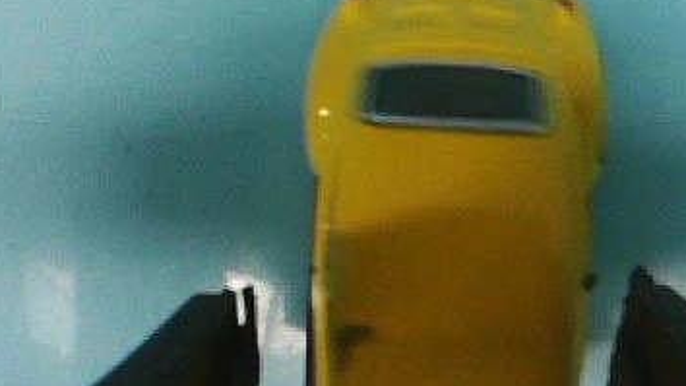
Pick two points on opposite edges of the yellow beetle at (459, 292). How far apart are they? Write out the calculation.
True span ≈ 3.6 cm
Edges: (313, 286), (586, 299)
Span in pixels = √((586 - 313)² + (299 - 286)²) = 273 px
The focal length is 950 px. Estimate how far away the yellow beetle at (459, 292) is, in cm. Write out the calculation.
Depth = focal length × true span / span in pixels = 950 × 3.6 / 273 = 12.5 cm
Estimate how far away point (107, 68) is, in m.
0.16
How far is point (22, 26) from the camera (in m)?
0.16
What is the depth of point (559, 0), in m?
0.14
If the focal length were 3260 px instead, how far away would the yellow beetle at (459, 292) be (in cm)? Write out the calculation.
Depth = focal length × true span / span in pixels = 3260 × 3.6 / 273 = 43.0 cm
